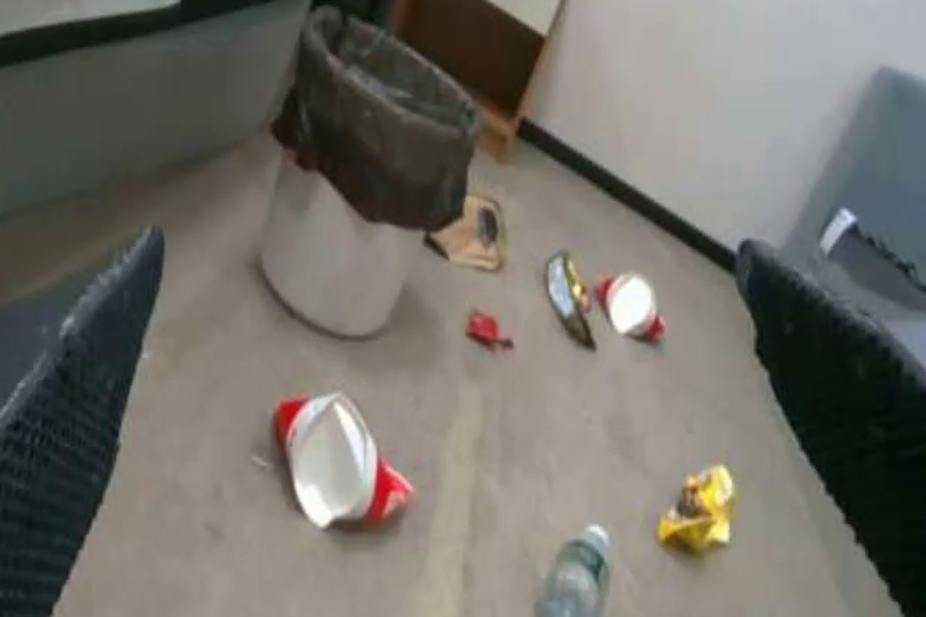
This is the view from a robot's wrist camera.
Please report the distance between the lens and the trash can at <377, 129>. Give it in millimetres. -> 781 millimetres, roughly.
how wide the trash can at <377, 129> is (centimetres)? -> roughly 23 centimetres
